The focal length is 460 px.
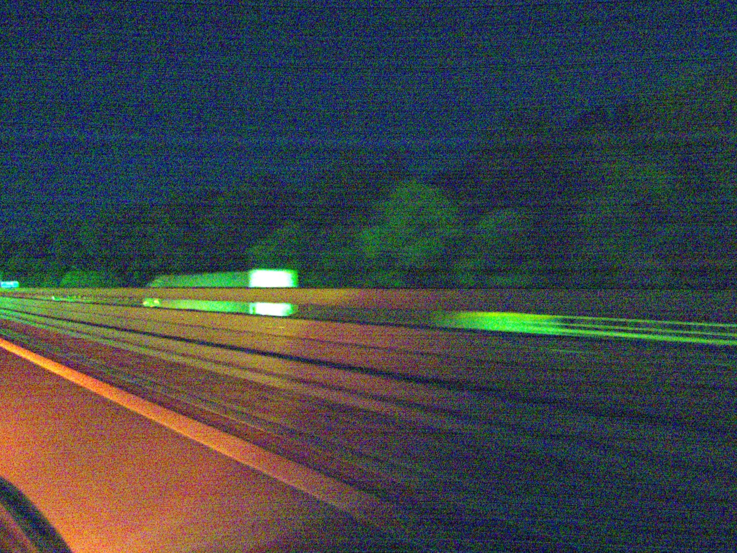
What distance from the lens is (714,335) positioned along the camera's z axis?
234 cm

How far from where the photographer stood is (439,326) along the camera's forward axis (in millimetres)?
3361

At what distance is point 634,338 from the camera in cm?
246

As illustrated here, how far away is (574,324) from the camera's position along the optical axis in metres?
3.23

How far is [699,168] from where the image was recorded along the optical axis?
3369 centimetres

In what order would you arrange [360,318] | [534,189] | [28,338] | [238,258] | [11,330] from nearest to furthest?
1. [360,318]
2. [28,338]
3. [11,330]
4. [534,189]
5. [238,258]

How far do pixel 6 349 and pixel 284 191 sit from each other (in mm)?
62454

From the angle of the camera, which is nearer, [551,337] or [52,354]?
[551,337]

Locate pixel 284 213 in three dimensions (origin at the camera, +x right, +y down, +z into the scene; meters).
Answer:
(-12.89, -9.47, 71.23)

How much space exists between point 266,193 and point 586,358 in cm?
6642

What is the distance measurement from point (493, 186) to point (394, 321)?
42.0m

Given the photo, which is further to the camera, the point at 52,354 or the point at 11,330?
the point at 11,330

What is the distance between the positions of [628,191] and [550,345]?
2902 centimetres

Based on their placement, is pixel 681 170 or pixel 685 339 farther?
pixel 681 170

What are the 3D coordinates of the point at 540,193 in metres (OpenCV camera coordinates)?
(14.30, -6.71, 37.68)

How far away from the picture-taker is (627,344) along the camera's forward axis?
2423 mm

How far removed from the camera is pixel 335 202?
56001mm

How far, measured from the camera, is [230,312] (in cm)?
547

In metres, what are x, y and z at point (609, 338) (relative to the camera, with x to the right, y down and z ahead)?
(1.32, 0.33, 2.48)

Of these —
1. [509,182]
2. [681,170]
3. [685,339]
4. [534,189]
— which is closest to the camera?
[685,339]

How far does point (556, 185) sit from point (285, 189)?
4364 centimetres

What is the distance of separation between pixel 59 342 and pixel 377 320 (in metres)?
10.8

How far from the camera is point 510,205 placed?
38.8m
